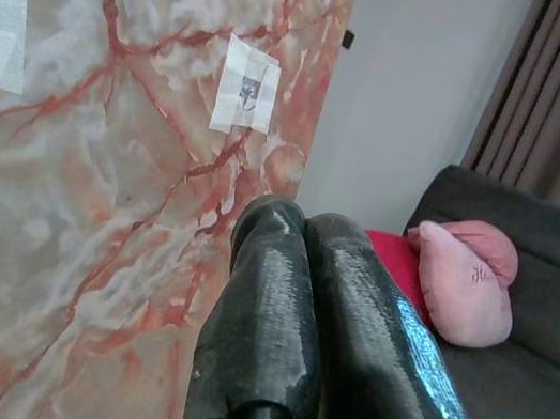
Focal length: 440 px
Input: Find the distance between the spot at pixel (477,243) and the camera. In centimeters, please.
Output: 98.8 centimeters
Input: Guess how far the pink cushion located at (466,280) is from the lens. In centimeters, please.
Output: 94.9 centimeters
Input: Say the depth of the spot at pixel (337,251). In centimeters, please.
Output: 7.4 centimeters
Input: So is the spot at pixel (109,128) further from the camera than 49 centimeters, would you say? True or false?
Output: false
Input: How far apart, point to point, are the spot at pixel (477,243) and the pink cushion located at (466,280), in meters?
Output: 0.097 meters
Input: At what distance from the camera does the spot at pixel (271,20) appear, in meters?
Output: 0.497 meters
